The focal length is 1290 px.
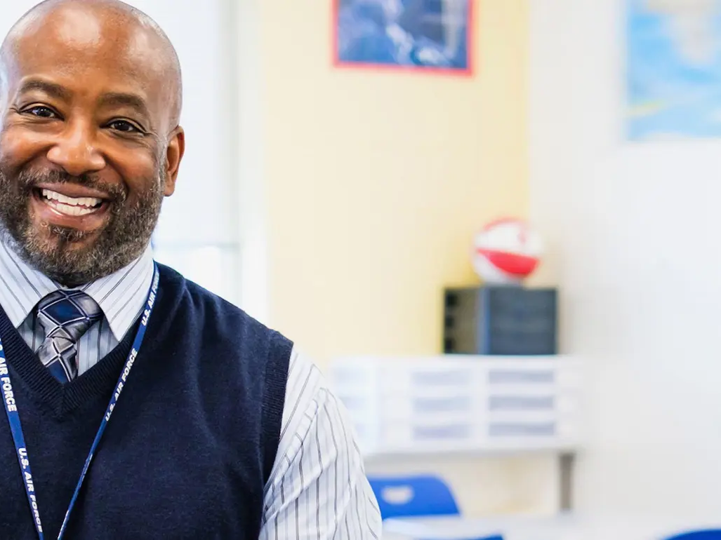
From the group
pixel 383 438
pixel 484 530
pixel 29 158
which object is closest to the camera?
pixel 29 158

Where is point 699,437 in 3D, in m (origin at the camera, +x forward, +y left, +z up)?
(3.96, -1.01, -0.50)

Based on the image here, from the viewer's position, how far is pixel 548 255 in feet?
14.8

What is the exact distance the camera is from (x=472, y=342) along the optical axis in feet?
14.2

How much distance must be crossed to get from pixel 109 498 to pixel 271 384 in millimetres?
230

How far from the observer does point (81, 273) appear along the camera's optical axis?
1342 mm

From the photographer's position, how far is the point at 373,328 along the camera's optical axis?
4.32m

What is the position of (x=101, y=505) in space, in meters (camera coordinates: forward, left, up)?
(1.26, 0.26, -0.23)

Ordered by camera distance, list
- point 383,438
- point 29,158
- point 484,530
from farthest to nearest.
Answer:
1. point 383,438
2. point 484,530
3. point 29,158

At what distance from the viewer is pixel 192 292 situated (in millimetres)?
1495

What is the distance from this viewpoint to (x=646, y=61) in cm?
415

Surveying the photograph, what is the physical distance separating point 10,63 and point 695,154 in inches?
117

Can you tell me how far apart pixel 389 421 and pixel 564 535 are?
3.68 feet

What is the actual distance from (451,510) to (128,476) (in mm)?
2393

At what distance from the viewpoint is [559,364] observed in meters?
4.37

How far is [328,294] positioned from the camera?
4242 millimetres

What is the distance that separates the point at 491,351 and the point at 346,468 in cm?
289

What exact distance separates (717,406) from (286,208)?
1.44 m

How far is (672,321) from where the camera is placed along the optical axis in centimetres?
404

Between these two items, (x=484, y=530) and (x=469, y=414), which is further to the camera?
(x=469, y=414)

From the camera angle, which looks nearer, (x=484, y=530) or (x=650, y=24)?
(x=484, y=530)

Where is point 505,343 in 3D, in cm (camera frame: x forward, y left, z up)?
(432, -48, -24)
